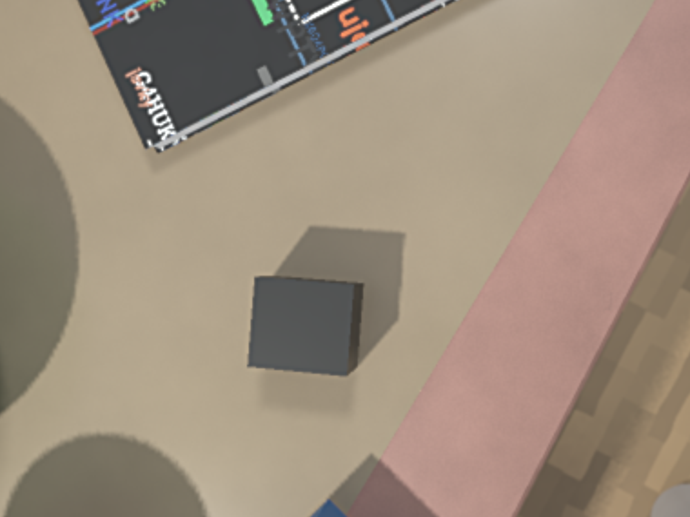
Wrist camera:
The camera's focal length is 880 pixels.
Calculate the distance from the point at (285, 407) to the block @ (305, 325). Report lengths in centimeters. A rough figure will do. 5 centimeters
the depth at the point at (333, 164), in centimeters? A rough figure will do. 38 centimeters
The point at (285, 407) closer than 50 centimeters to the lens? Yep
